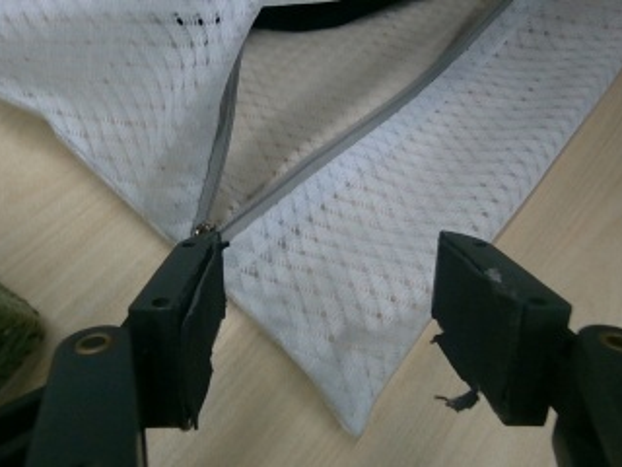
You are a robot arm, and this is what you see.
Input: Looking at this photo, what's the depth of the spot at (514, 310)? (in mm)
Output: Somewhere near 70 mm.
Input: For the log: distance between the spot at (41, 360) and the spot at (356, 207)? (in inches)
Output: Just about 4.6 in.
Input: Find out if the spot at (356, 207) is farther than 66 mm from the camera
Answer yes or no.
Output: yes
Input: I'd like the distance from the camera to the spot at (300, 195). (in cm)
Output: Looks like 15.2 cm.
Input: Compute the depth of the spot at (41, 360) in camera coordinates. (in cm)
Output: Depth: 13.0 cm.
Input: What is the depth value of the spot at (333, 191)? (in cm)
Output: I'd estimate 15.4 cm.
